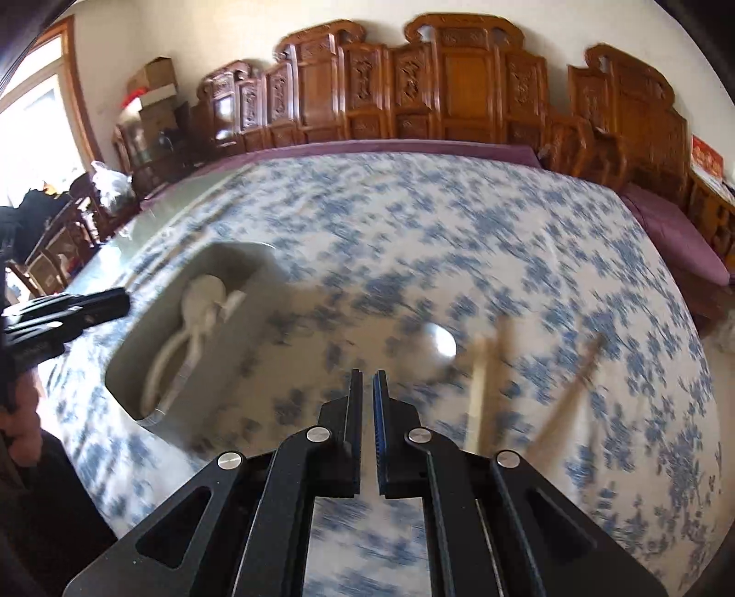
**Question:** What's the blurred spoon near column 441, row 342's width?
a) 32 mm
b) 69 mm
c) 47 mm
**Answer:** c)

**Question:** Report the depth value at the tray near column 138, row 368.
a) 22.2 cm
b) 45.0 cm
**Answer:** a)

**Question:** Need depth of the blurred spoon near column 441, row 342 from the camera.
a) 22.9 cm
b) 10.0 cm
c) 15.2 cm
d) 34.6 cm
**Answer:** a)

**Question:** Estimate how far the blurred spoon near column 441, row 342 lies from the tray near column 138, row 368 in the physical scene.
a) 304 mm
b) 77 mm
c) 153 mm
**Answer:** a)

